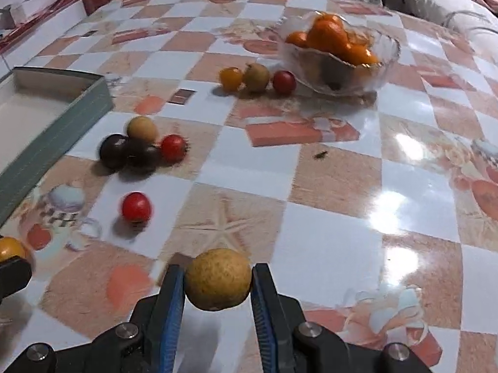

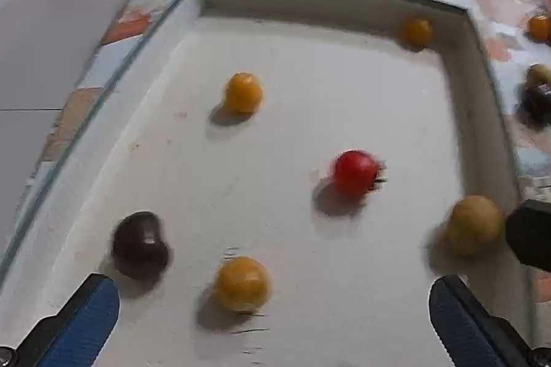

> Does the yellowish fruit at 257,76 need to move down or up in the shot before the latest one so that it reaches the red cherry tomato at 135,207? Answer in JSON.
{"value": "down"}
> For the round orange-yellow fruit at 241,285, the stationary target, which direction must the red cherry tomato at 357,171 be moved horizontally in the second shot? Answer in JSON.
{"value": "left"}
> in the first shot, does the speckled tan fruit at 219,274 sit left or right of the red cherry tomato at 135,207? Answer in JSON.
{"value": "right"}
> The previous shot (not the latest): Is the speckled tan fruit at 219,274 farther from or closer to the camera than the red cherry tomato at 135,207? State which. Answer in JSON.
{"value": "closer"}
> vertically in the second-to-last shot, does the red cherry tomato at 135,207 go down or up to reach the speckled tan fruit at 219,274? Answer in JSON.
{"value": "down"}
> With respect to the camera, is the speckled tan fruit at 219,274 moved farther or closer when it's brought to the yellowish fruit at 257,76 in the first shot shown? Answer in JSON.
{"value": "farther"}
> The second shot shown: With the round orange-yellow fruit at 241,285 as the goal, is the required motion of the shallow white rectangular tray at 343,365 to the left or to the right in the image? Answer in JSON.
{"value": "left"}
